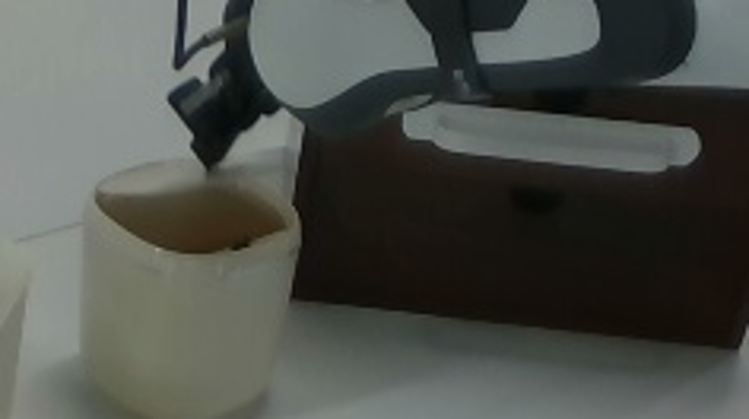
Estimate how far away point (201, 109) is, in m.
1.16
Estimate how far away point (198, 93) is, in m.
1.16
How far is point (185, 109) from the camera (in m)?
1.16
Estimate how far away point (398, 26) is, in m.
0.89
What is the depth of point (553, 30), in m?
0.82
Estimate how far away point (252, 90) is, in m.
1.17
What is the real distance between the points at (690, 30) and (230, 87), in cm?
39.6
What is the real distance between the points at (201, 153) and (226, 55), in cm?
11.3
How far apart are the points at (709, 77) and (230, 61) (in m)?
0.39
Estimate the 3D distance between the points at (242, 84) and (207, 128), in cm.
4.0
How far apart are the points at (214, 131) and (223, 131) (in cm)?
2.1
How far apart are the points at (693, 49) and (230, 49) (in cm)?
38.6
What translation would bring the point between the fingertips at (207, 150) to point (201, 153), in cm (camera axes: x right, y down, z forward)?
-0.5, 0.4, -1.8
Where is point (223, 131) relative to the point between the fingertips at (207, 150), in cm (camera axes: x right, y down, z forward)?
0.8, -0.6, -4.8
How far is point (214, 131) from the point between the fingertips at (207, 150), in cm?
6.8
